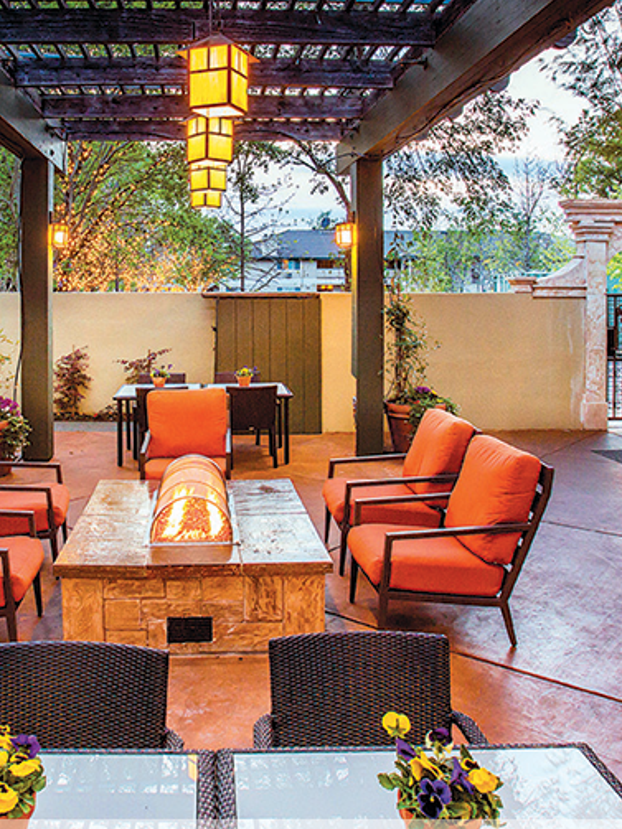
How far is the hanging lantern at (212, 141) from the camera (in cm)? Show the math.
Endpoints: (198, 115), (198, 164)
Actual size ≈ 26.6 cm
Apparent size = 164 - 115 = 49 px
Focal length ≈ 720 px
Distance from the camera = focal length × actual size / apparent size = 720 × 26.6 / 49 = 390.9 cm
